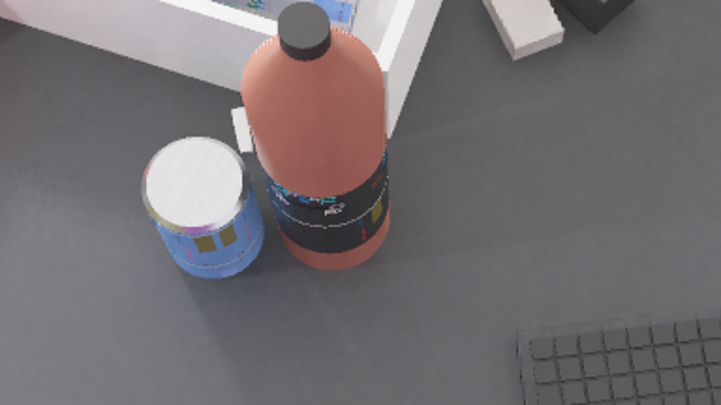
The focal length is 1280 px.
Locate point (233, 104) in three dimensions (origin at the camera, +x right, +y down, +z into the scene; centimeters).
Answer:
(-10.1, -7.9, 105.7)

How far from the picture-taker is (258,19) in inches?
37.54

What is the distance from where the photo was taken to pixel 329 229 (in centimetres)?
92.2

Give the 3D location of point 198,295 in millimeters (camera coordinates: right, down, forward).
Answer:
(-123, 72, 1005)

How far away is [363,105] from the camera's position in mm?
787

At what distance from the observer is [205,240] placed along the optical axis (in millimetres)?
924

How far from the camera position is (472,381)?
0.971m

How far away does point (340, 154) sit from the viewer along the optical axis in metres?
0.804

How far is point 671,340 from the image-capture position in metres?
0.959

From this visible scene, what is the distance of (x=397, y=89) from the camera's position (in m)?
1.003

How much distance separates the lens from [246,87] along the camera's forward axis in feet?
2.624
